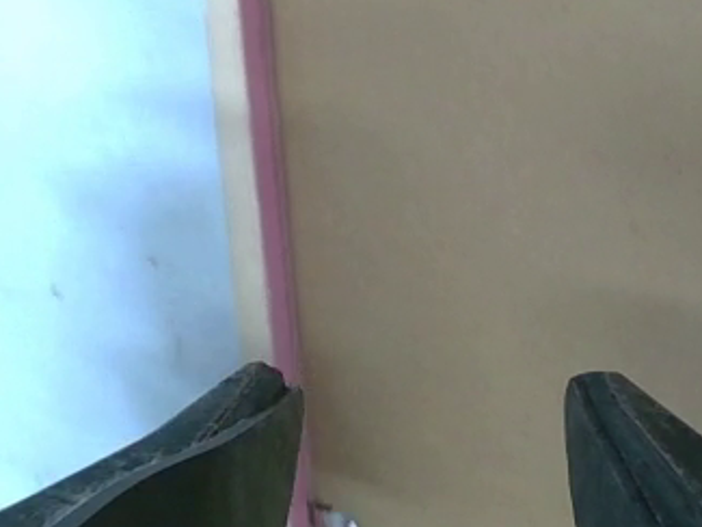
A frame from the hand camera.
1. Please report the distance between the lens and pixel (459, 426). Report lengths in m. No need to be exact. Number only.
0.26
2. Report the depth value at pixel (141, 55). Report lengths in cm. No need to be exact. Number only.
33
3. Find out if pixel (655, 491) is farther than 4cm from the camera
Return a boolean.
true
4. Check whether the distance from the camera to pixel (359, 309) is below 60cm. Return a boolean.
true
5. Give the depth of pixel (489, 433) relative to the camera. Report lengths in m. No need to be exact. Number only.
0.25
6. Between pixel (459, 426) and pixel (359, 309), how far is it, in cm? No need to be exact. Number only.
5
